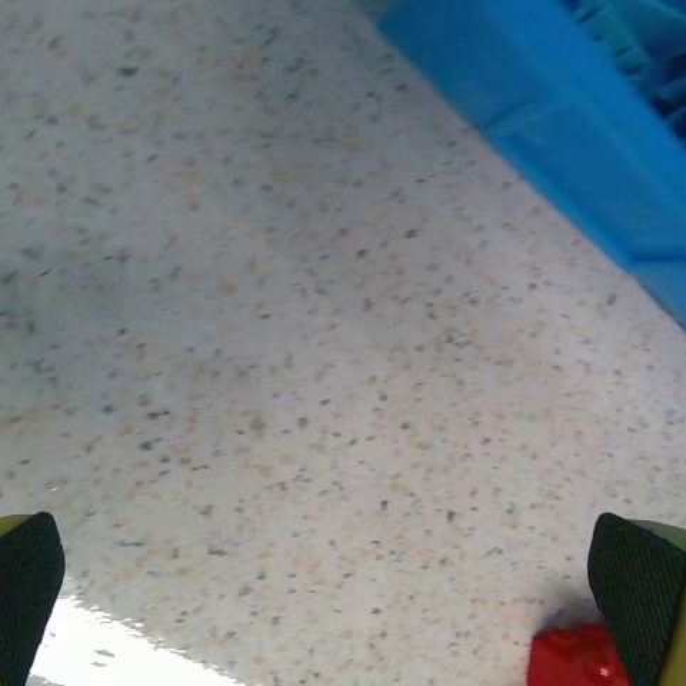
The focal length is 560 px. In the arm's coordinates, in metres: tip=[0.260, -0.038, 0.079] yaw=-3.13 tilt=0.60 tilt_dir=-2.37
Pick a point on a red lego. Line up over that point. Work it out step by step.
Red lego: pixel (568, 658)
Spot straight below the gripper: (217, 448)
Gap right in the picture ~ 0.125 m
Gap up in the picture ~ -0.088 m
Picture right, in the arm's axes = (cos(yaw), sin(yaw)) = (cos(-3.13), sin(-3.13)) = (-1.000, -0.012)
Picture up, in the arm's axes = (-sin(yaw), cos(yaw)) = (0.012, -1.000)
Move = gap right * picture right + gap up * picture up = 0.125 * (-1.000, -0.012) + (-0.088) * (0.012, -1.000) = (-0.126, 0.086) m
Target = tip + move = (0.260, -0.038) + (-0.126, 0.086) = (0.134, 0.048) m
Distance to move = sqrt((-0.126)**2 + 0.086**2) = 0.153 m
Lined up already (within 0.02 m)? 0.153 >= 0.02, so no
